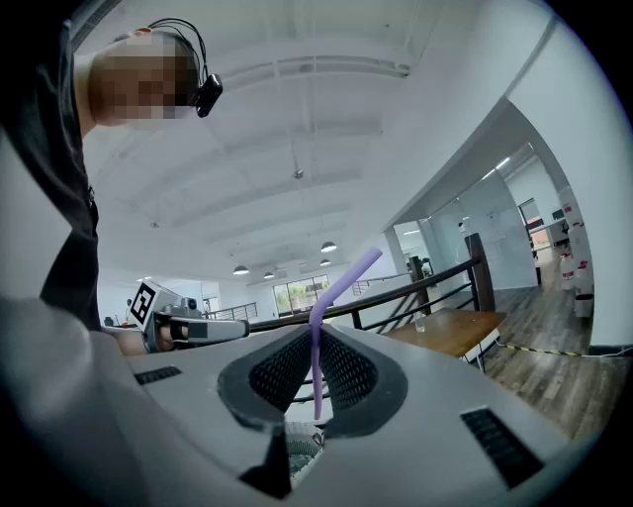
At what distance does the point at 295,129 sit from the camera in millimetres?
2097

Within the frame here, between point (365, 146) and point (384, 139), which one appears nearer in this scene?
point (384, 139)

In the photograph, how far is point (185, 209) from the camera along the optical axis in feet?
10.307

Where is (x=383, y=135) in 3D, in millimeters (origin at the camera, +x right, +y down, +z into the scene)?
(1274, -2186, 2215)

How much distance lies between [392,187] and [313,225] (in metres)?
3.646

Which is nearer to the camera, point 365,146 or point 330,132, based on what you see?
point 330,132

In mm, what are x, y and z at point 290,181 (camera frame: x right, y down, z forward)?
(-611, -1726, 3425)

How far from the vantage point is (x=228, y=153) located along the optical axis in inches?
86.22

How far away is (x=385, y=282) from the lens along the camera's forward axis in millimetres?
2699

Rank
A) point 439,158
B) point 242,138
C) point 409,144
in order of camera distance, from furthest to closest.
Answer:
point 242,138 > point 409,144 > point 439,158

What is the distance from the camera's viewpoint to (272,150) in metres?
2.413

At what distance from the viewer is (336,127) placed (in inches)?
85.93

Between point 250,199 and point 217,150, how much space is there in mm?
1701

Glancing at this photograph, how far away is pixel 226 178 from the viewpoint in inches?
108.63

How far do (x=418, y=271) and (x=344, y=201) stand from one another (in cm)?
324.3

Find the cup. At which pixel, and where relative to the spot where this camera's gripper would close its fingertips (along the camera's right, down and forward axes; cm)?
(420,323), offset (74.2, 44.4, 74.2)

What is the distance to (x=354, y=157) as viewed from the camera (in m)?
3.047

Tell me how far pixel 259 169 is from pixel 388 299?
10.714ft

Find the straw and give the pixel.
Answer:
[316, 347]
